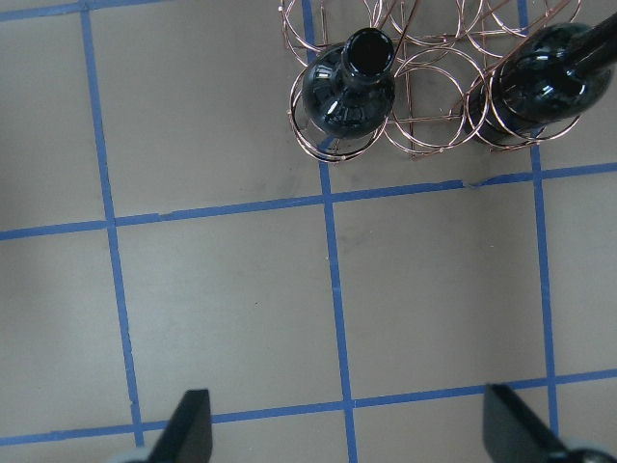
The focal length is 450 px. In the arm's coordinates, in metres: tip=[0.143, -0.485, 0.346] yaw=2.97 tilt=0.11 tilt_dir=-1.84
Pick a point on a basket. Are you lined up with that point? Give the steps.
Basket: at (423, 96)
Going straight down, the gripper lands at: (319, 281)
Error right in the picture ≈ 0.120 m
Error up in the picture ≈ 0.203 m
Picture right, in the arm's axes = (cos(yaw), sin(yaw)) = (cos(2.97), sin(2.97)) = (-0.985, 0.171)
Picture up, in the arm's axes = (-sin(yaw), cos(yaw)) = (-0.171, -0.985)
Move = error right × picture right + error up × picture up = 0.120 × (-0.985, 0.171) + 0.203 × (-0.171, -0.985) = (-0.153, -0.179) m
Target = tip + move = (0.143, -0.485) + (-0.153, -0.179) = (-0.010, -0.664) m
Length of the move = √((-0.153)² + (-0.179)²) = 0.235 m
Lined up (within 0.02 m)? 0.235 ≥ 0.02, so no
